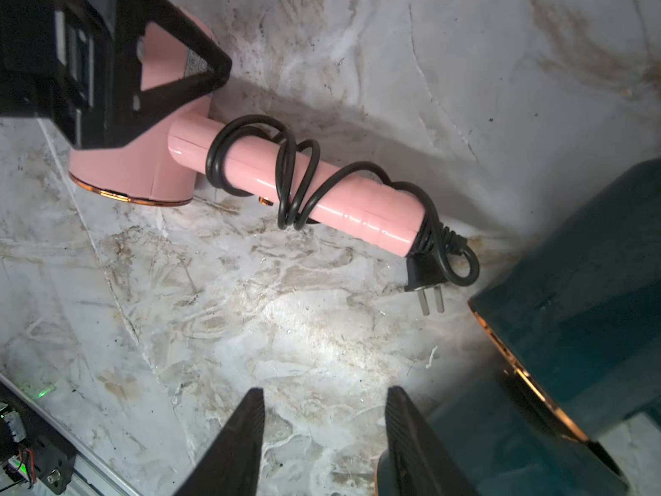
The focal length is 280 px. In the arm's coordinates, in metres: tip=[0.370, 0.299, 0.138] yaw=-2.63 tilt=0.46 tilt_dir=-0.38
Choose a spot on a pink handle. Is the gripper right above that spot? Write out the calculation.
Pink handle: pixel (363, 208)
Where the gripper would land: (376, 297)
Offset right in the picture ≈ -0.002 m
Offset up in the picture ≈ 0.061 m
Picture right, in the arm's axes = (cos(yaw), sin(yaw)) = (cos(-2.63), sin(-2.63)) = (-0.872, -0.490)
Picture up, in the arm's axes = (-sin(yaw), cos(yaw)) = (0.490, -0.872)
Move = offset right * picture right + offset up * picture up = -0.002 * (-0.872, -0.490) + 0.061 * (0.490, -0.872) = (0.032, -0.052) m
Goal = tip + move = (0.370, 0.299) + (0.032, -0.052) = (0.402, 0.247) m
Length of the move = sqrt(0.032^2 + (-0.052)^2) = 0.061 m
Lined up (within 0.02 m)? 0.061 >= 0.02, so no
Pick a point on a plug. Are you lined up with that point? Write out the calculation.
Plug: pixel (425, 275)
Where the gripper would land: (376, 297)
Offset right in the picture ≈ 0.033 m
Offset up in the picture ≈ 0.024 m
Picture right, in the arm's axes = (cos(yaw), sin(yaw)) = (cos(-2.63), sin(-2.63)) = (-0.872, -0.490)
Picture up, in the arm's axes = (-sin(yaw), cos(yaw)) = (0.490, -0.872)
Move = offset right * picture right + offset up * picture up = 0.033 * (-0.872, -0.490) + 0.024 * (0.490, -0.872) = (-0.017, -0.037) m
Goal = tip + move = (0.370, 0.299) + (-0.017, -0.037) = (0.353, 0.262) m
Length of the move = sqrt((-0.017)^2 + (-0.037)^2) = 0.041 m
Lined up (within 0.02 m)? 0.041 >= 0.02, so no
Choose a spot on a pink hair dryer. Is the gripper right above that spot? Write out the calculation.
Pink hair dryer: pixel (251, 163)
Where the gripper would land: (376, 297)
Offset right in the picture ≈ -0.065 m
Offset up in the picture ≈ 0.085 m
Picture right, in the arm's axes = (cos(yaw), sin(yaw)) = (cos(-2.63), sin(-2.63)) = (-0.872, -0.490)
Picture up, in the arm's axes = (-sin(yaw), cos(yaw)) = (0.490, -0.872)
Move = offset right * picture right + offset up * picture up = -0.065 * (-0.872, -0.490) + 0.085 * (0.490, -0.872) = (0.098, -0.042) m
Goal = tip + move = (0.370, 0.299) + (0.098, -0.042) = (0.468, 0.257) m
Length of the move = sqrt(0.098^2 + (-0.042)^2) = 0.107 m
Lined up (within 0.02 m)? 0.107 >= 0.02, so no
